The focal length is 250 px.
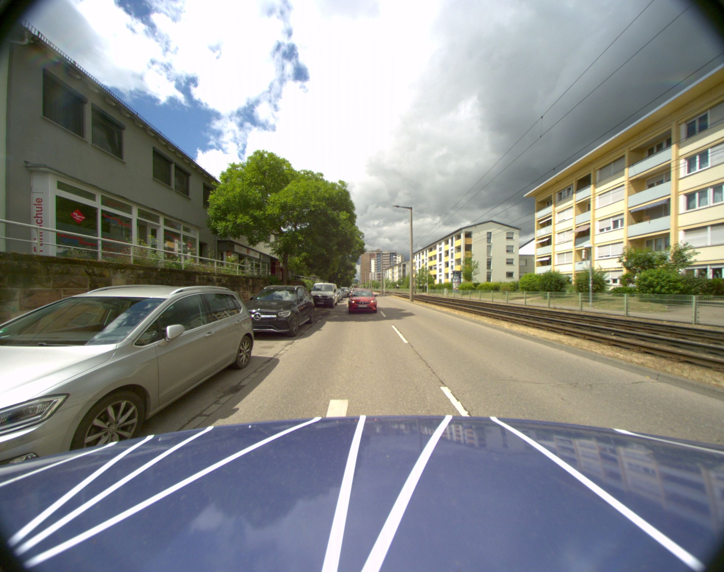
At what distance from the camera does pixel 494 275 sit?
5259cm

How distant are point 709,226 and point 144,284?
30726 millimetres

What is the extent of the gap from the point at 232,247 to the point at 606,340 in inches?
746

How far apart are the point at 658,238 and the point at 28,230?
36.6m

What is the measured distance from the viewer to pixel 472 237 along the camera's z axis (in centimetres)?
5256

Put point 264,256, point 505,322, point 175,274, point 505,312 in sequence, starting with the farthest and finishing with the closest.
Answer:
point 264,256
point 505,312
point 505,322
point 175,274

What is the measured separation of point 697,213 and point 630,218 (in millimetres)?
4955

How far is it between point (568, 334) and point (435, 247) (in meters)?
66.5

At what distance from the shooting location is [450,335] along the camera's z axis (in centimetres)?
830

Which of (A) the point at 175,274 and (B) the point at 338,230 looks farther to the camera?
(B) the point at 338,230

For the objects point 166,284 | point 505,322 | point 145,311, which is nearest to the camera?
point 145,311

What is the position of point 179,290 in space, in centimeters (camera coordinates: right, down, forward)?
(-485, 4, 669)

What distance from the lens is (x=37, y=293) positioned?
3782mm

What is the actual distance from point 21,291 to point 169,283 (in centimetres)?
275

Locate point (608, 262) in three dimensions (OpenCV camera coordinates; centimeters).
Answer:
(2404, -262, 2496)

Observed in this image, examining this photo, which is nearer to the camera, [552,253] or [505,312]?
[505,312]

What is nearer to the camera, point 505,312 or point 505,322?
point 505,322

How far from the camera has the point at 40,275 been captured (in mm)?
3799

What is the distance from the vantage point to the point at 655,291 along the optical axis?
15.7 meters

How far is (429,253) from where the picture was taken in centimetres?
7607

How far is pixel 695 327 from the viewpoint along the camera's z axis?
31.8 ft

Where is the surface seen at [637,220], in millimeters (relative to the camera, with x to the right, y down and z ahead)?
(24351, -6092, 22569)

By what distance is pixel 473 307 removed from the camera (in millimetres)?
19046
